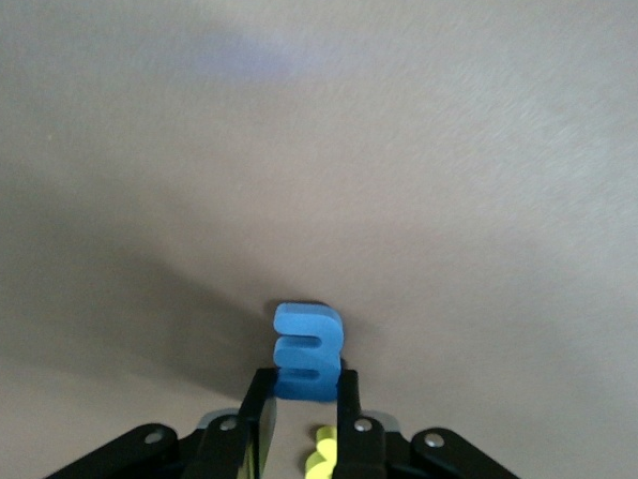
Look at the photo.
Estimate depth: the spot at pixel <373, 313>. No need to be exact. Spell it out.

fifteen centimetres

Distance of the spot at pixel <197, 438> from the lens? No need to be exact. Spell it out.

twelve centimetres

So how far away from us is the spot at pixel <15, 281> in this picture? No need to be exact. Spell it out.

fourteen centimetres

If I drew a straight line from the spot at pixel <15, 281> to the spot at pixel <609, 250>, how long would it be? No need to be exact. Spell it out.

twenty-one centimetres

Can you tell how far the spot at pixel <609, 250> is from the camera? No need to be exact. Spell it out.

fourteen centimetres

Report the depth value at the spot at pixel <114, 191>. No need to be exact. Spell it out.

thirteen centimetres

